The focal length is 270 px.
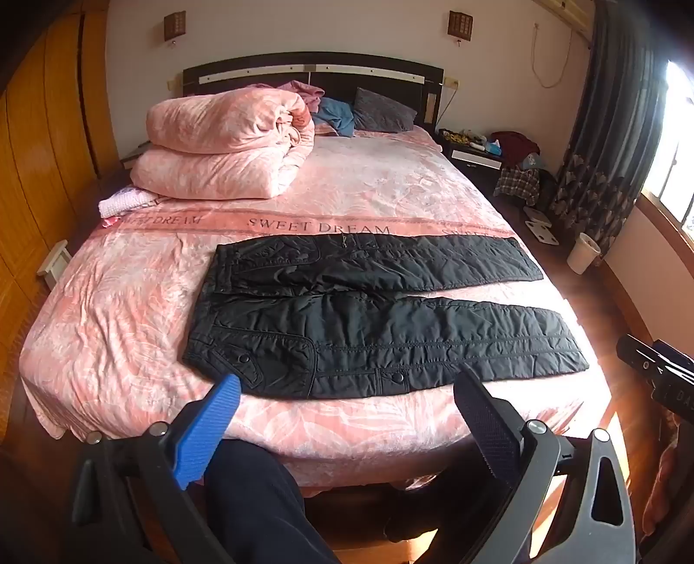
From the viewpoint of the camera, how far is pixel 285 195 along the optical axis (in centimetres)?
85.0

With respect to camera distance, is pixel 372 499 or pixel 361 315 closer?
pixel 361 315

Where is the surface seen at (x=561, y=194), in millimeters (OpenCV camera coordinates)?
(2131, -996, 1857)

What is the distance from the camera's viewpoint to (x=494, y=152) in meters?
1.62

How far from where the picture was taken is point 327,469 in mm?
418

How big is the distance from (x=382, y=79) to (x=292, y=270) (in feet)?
5.80

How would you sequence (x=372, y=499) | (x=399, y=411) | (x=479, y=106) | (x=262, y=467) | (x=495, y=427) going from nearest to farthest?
(x=495, y=427), (x=262, y=467), (x=399, y=411), (x=372, y=499), (x=479, y=106)

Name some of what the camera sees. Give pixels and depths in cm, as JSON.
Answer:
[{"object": "bed", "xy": [130, 304], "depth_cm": 48.7}]

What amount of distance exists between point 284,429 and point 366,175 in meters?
0.96

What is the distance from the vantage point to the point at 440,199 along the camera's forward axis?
3.048 ft

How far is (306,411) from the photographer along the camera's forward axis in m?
0.39

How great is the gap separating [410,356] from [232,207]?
70.2 centimetres

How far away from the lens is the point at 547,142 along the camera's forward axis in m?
1.70

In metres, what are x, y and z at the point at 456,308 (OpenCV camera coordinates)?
(0.240, 0.029, 0.548)

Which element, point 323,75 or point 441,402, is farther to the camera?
point 323,75

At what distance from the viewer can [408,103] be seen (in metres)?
1.56

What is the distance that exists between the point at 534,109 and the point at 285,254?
8.461ft

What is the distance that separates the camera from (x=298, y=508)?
292 millimetres
